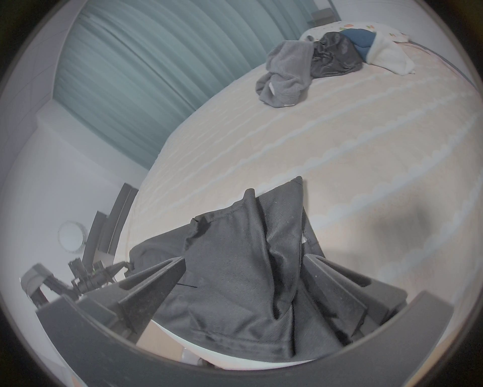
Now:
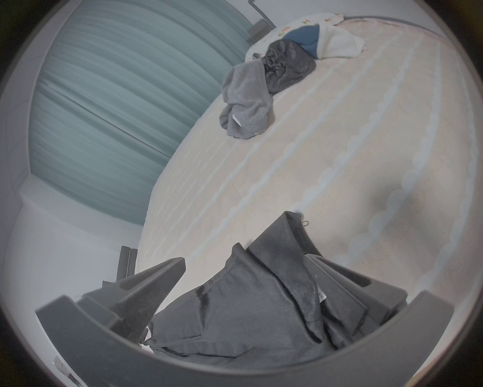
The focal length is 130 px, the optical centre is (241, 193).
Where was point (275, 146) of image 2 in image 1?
[298, 119]
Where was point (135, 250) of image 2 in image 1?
[136, 189]
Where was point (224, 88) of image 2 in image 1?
[270, 57]
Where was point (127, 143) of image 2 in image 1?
[157, 85]
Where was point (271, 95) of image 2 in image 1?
[311, 78]
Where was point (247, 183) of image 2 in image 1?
[262, 142]
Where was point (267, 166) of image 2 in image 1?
[284, 133]
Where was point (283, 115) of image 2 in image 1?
[315, 97]
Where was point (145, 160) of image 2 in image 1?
[170, 105]
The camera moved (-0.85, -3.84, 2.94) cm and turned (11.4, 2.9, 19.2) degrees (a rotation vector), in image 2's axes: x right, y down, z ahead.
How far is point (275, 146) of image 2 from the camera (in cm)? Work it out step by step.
Same point in image 1: (298, 119)
Lens distortion: too large to triangulate
Estimated depth: about 21.7 cm
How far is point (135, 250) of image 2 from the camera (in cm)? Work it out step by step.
Same point in image 1: (136, 189)
Lens distortion: too large to triangulate
Estimated depth: about 175.0 cm
